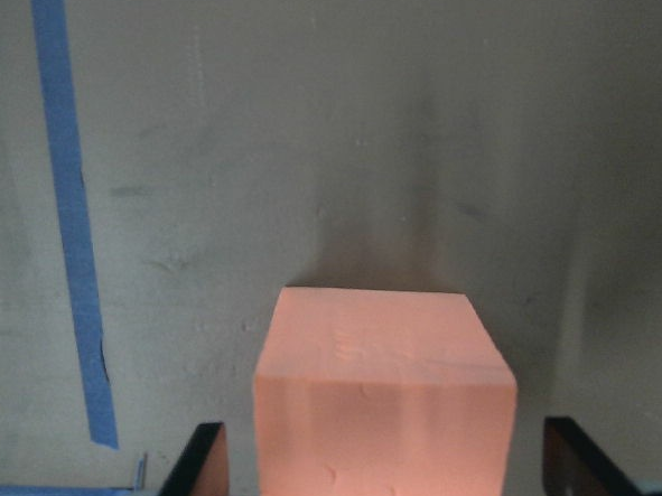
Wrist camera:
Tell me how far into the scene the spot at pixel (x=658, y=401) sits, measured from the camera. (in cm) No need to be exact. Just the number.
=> 18
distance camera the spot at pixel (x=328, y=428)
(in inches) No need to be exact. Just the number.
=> 5
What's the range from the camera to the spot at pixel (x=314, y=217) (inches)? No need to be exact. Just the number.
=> 7
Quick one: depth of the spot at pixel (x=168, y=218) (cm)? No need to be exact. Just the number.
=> 17
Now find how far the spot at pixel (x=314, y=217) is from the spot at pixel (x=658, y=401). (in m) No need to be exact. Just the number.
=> 0.14
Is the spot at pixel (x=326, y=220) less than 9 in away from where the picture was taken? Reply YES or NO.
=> YES
